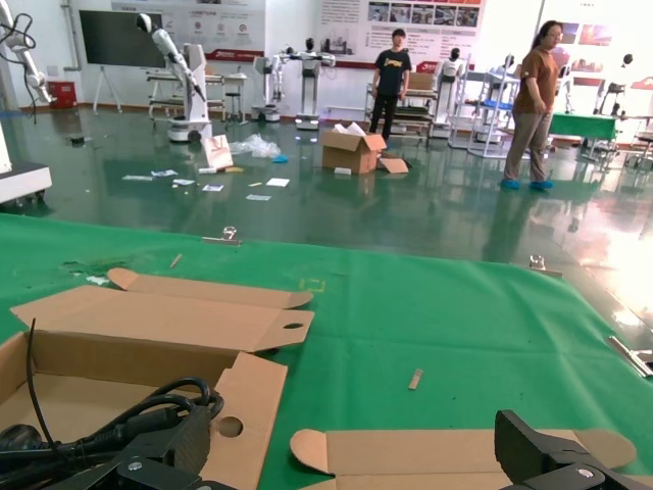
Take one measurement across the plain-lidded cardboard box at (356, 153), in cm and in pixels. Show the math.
True size ≈ 57.9 cm
Opposite edges: (324, 150), (377, 155)
Apparent size = √((377 - 324)² + (155 - 150)²) = 53 px
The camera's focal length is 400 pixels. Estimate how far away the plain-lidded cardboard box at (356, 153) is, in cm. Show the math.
Depth = focal length × true size / apparent size = 400 × 57.9 / 53 = 437.0 cm
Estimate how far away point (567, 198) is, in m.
3.853
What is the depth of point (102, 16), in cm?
544.4
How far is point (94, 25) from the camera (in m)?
5.497
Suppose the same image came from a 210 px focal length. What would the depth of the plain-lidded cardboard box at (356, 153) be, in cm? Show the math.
Depth = focal length × true size / apparent size = 210 × 57.9 / 53 = 229.4 cm
